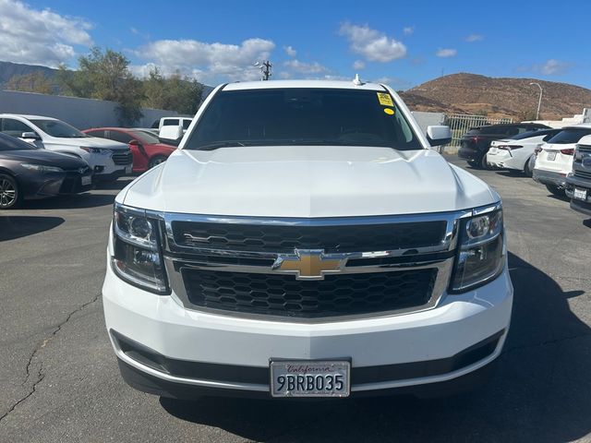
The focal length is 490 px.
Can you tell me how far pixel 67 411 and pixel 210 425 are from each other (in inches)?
33.5

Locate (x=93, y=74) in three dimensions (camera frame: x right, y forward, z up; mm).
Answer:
(-15683, 38469, 11449)

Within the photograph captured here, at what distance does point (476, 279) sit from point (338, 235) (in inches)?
29.6

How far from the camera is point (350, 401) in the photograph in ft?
9.78

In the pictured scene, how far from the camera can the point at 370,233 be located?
2.24 m

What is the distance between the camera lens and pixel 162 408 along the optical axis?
9.56 ft

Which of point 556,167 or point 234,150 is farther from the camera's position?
point 556,167

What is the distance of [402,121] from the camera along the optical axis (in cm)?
407

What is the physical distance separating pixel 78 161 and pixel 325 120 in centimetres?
737

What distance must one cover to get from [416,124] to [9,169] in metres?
8.01

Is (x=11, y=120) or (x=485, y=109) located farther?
(x=485, y=109)

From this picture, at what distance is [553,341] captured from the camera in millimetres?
3844

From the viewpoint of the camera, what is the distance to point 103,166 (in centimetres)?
1200

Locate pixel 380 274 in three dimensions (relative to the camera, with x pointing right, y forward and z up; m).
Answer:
(0.39, 2.29, -0.25)

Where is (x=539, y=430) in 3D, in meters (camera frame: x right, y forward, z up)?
(1.35, 2.73, -1.15)

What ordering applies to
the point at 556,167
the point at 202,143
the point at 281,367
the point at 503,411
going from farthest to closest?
1. the point at 556,167
2. the point at 202,143
3. the point at 503,411
4. the point at 281,367

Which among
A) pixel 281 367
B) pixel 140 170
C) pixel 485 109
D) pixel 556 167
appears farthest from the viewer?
pixel 485 109

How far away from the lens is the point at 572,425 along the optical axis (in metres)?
2.77

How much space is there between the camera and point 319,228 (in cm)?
218

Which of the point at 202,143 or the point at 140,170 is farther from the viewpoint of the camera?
the point at 140,170

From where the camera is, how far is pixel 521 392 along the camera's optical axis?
3104 mm

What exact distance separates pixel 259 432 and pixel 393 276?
1.19 m

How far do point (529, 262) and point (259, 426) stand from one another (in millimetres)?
4536
